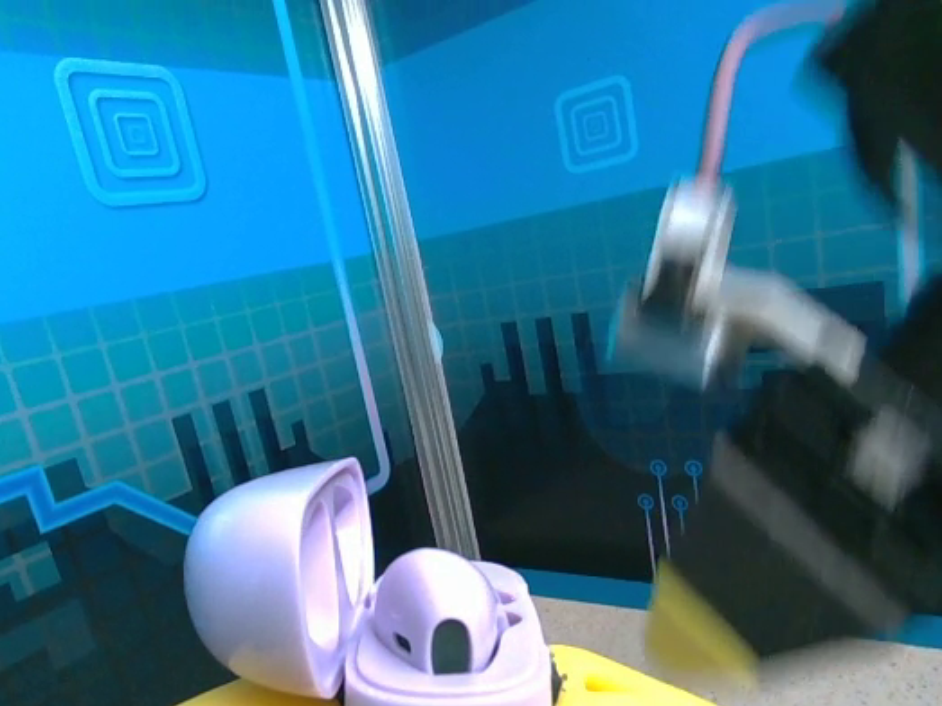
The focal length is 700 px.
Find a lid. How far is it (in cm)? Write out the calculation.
Position in the image: (281, 550)
Endpoints: (271, 473), (289, 692)
Span in pixels = √((289 - 271)² + (692 - 473)²) = 220 px
Real span ≈ 2.5 cm
Depth = focal length × real span / span in pixels = 700 × 2.5 / 220 = 8.0 cm
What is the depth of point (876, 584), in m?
0.166
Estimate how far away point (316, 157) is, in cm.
74.8
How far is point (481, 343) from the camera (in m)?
0.807
